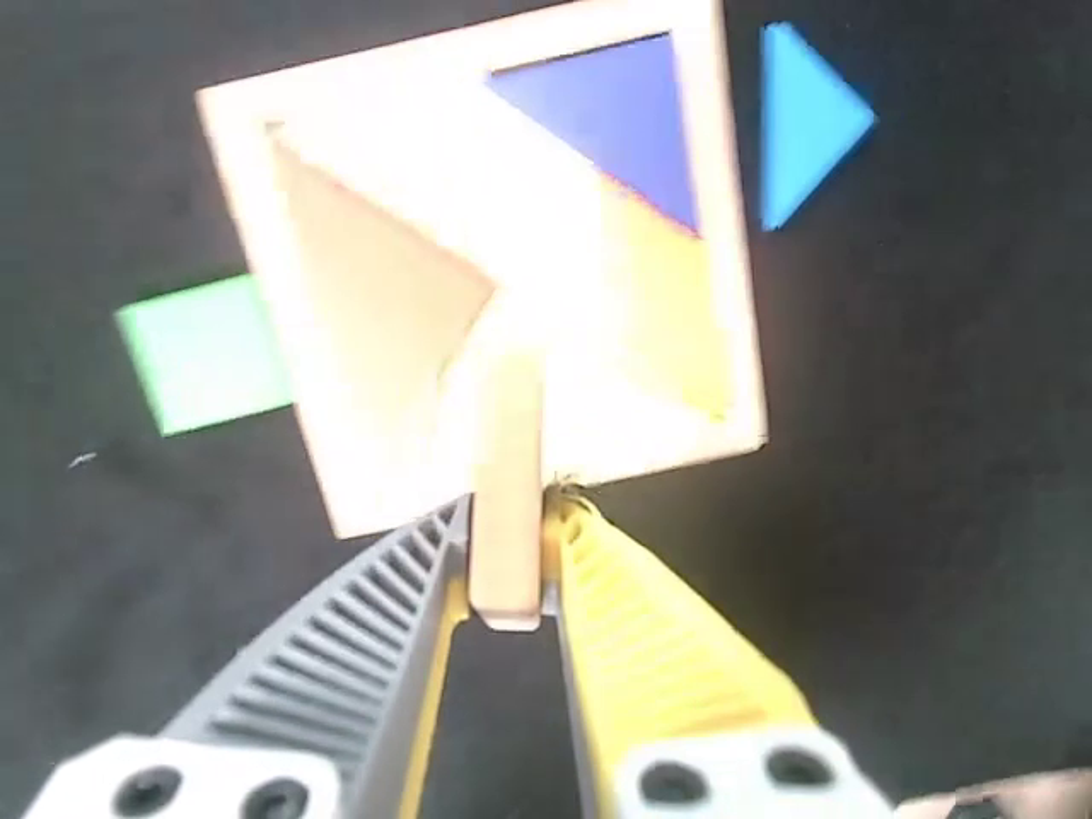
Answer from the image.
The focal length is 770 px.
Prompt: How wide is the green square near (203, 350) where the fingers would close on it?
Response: ~3.9 cm

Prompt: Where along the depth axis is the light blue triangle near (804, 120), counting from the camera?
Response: ~18.7 cm

